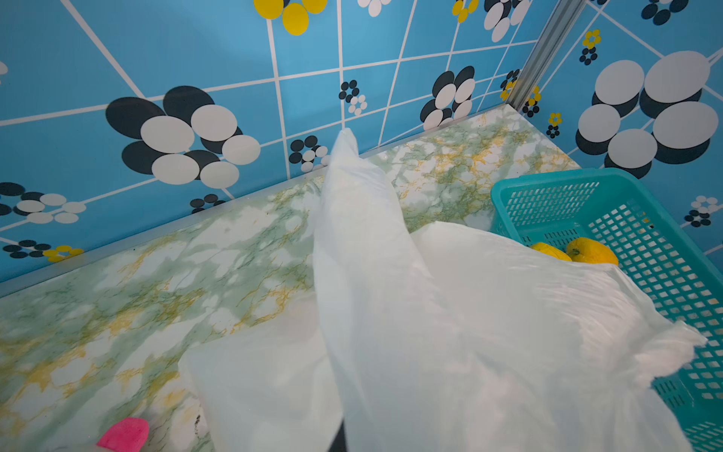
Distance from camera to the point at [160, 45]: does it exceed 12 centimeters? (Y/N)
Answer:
Y
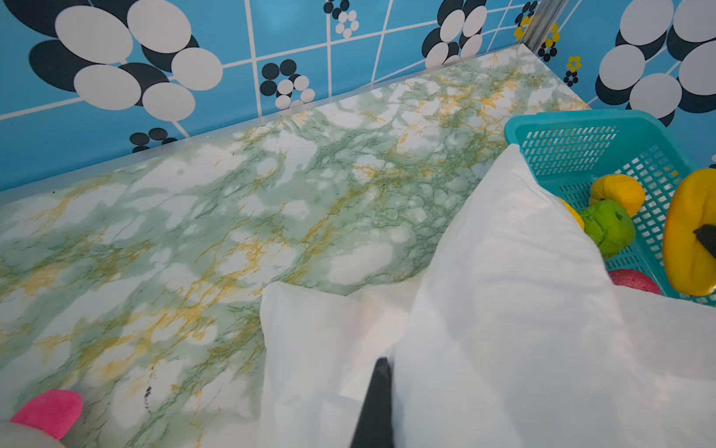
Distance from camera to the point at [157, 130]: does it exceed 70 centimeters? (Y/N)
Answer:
N
